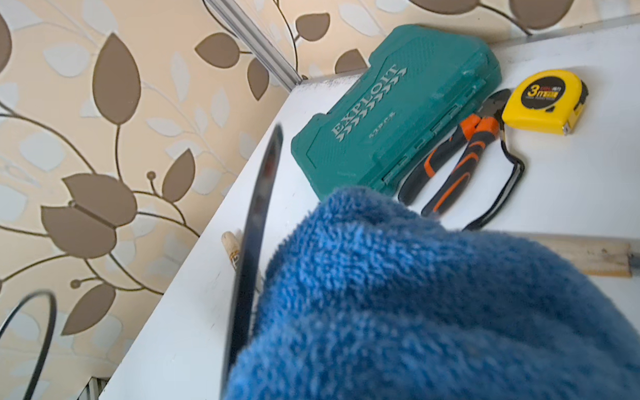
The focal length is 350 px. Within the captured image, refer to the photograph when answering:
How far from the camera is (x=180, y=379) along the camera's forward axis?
0.503 metres

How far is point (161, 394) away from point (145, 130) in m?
0.450

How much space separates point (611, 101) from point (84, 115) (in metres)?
0.754

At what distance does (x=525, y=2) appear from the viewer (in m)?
0.402

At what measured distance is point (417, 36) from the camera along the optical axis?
455 mm

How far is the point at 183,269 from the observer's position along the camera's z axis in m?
0.682

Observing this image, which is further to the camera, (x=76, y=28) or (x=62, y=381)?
(x=62, y=381)

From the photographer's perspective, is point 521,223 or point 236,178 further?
point 236,178

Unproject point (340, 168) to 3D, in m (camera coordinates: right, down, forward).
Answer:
(0.023, -0.036, 0.419)

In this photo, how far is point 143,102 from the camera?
0.666 meters

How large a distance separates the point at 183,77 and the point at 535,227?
26.28 inches

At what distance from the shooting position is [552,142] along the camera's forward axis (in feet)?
1.089

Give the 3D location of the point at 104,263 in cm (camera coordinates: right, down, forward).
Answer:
(-43.5, 11.9, 67.4)

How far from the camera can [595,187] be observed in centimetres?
28.9

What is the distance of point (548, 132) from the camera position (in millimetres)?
332

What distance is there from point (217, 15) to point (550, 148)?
26.26 inches

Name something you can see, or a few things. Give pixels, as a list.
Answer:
- rag (438,341)

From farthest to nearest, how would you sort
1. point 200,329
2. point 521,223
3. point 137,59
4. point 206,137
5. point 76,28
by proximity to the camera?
point 206,137, point 137,59, point 76,28, point 200,329, point 521,223
